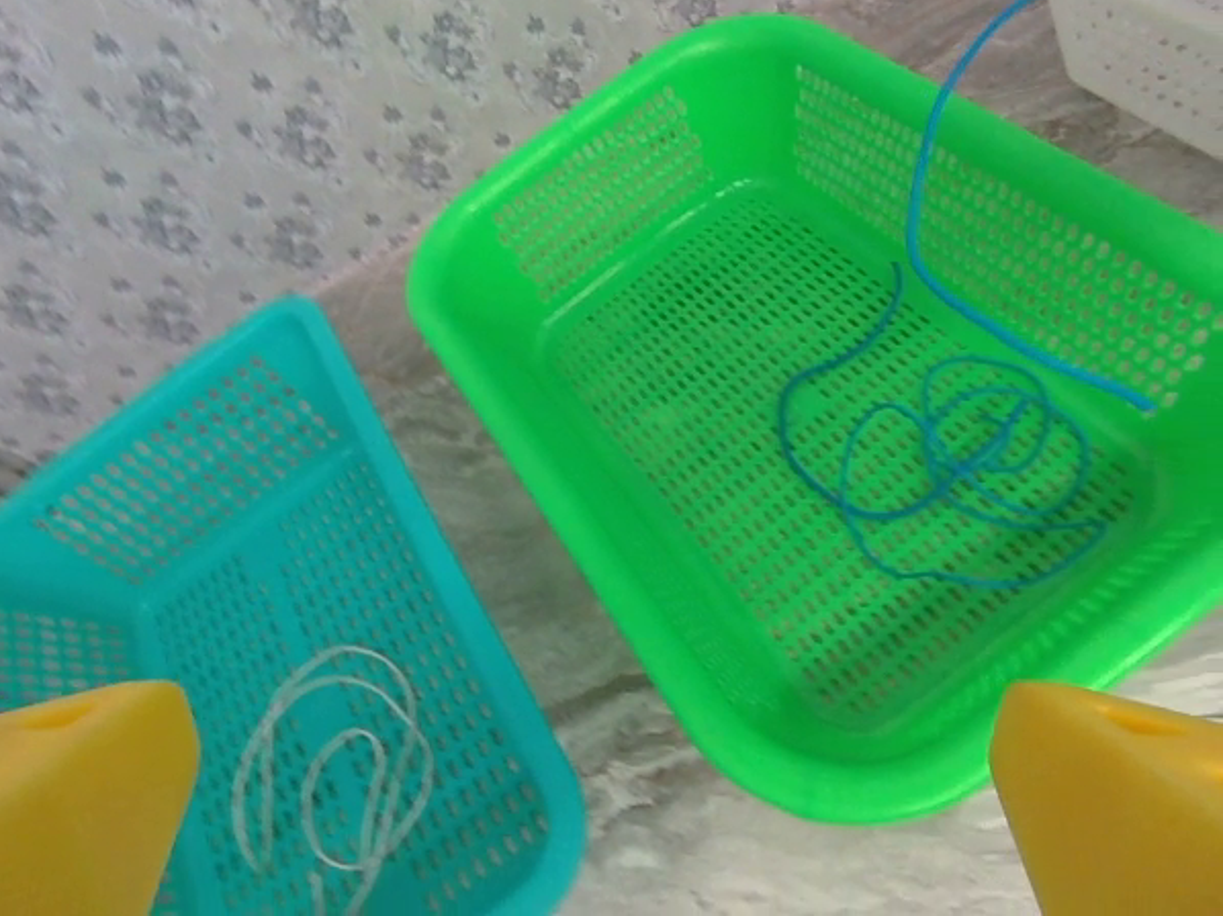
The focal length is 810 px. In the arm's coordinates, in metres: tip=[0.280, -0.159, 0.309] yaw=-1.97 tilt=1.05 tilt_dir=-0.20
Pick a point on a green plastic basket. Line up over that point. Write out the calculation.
Green plastic basket: pixel (688, 242)
Where the gripper would land: (828, 877)
Error right in the image ≈ -0.028 m
Error up in the image ≈ 0.349 m
Image right, in the arm's axes = (cos(yaw), sin(yaw)) = (cos(-1.97), sin(-1.97)) = (-0.389, -0.921)
Image up, in the arm's axes = (-sin(yaw), cos(yaw)) = (0.921, -0.389)
Move = error right × image right + error up × image up = -0.028 × (-0.389, -0.921) + 0.349 × (0.921, -0.389) = (0.332, -0.110) m
Goal = tip + move = (0.280, -0.159) + (0.332, -0.110) = (0.612, -0.269) m
Length of the move = √(0.332² + (-0.110)²) = 0.350 m
Lined up to begin with (within 0.02 m)? 0.350 ≥ 0.02, so no
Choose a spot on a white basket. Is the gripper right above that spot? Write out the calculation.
White basket: pixel (1138, 15)
Where the gripper would land: (828, 877)
Error right in the image ≈ 0.200 m
Error up in the image ≈ 0.329 m
Image right, in the arm's axes = (cos(yaw), sin(yaw)) = (cos(-1.97), sin(-1.97)) = (-0.389, -0.921)
Image up, in the arm's axes = (-sin(yaw), cos(yaw)) = (0.921, -0.389)
Move = error right × image right + error up × image up = 0.200 × (-0.389, -0.921) + 0.329 × (0.921, -0.389) = (0.225, -0.312) m
Goal = tip + move = (0.280, -0.159) + (0.225, -0.312) = (0.505, -0.471) m
Length of the move = √(0.225² + (-0.312)²) = 0.385 m
Lined up (within 0.02 m)? 0.385 ≥ 0.02, so no
